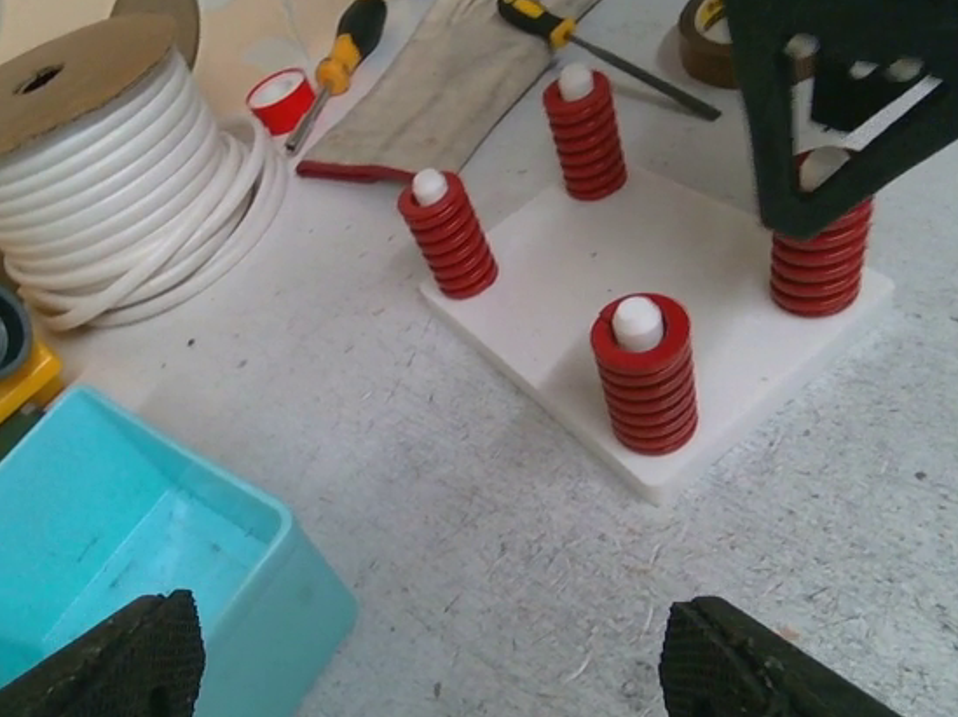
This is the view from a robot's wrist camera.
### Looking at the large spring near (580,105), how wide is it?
I'd put it at 0.029 m.

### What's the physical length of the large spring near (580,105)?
My estimate is 0.062 m.

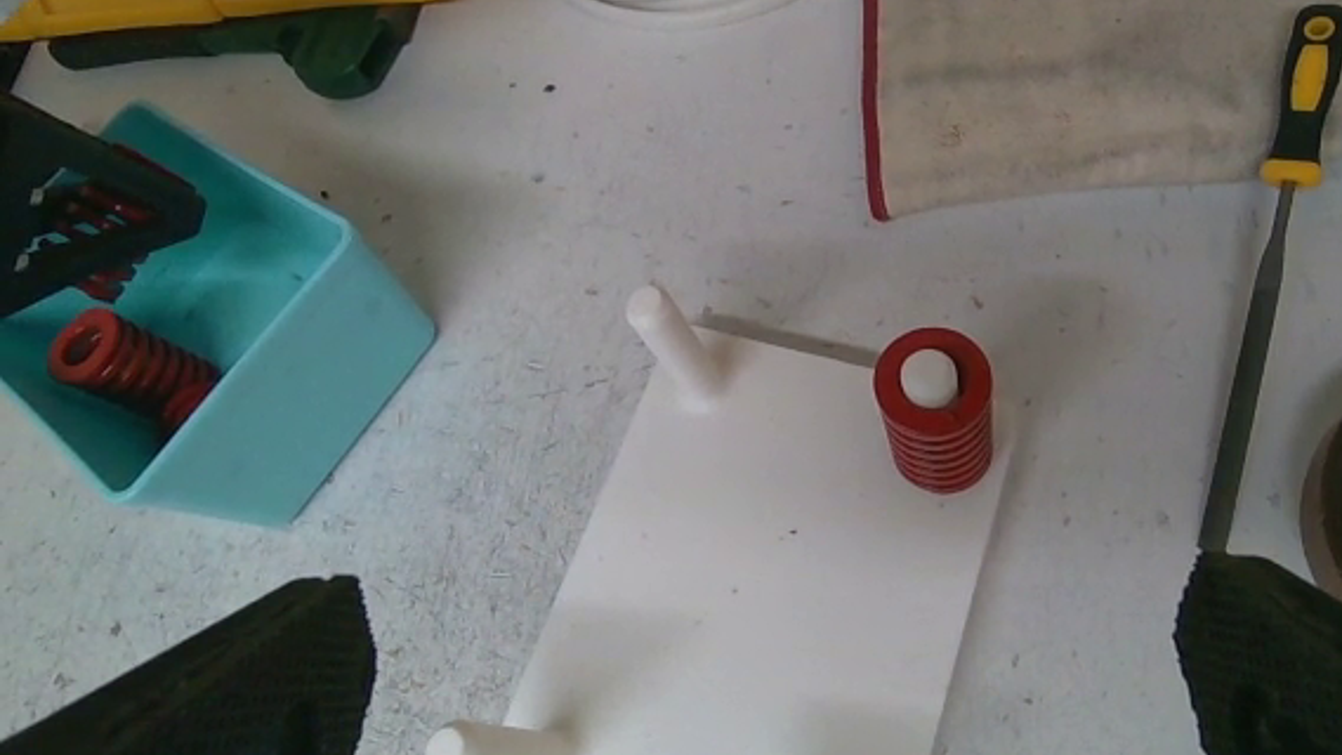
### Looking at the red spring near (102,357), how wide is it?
I'd put it at 0.026 m.

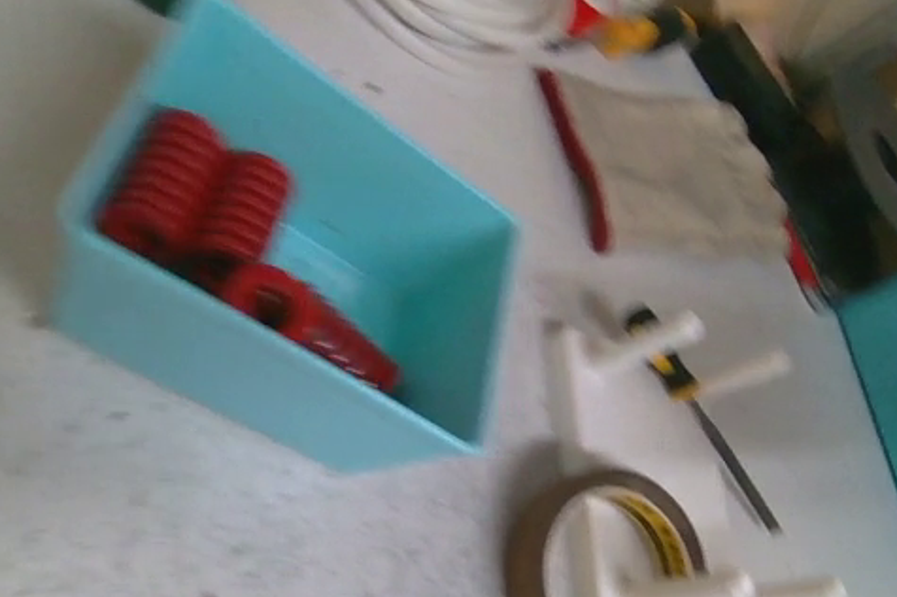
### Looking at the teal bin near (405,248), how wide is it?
I'd put it at 0.143 m.

